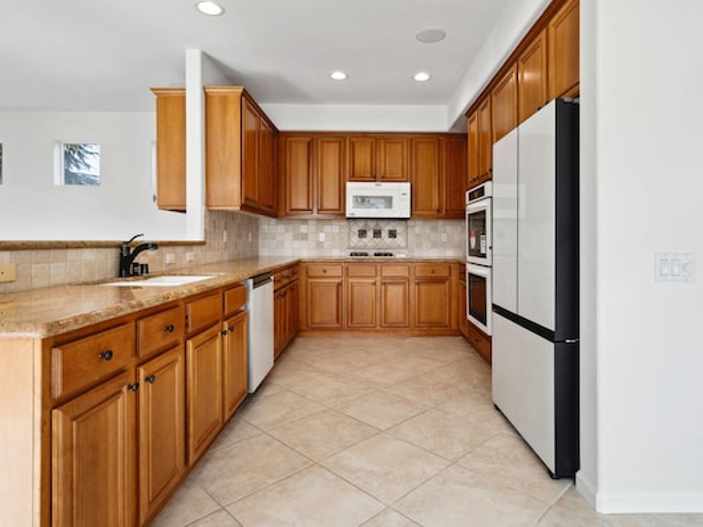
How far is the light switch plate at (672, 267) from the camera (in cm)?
157.2
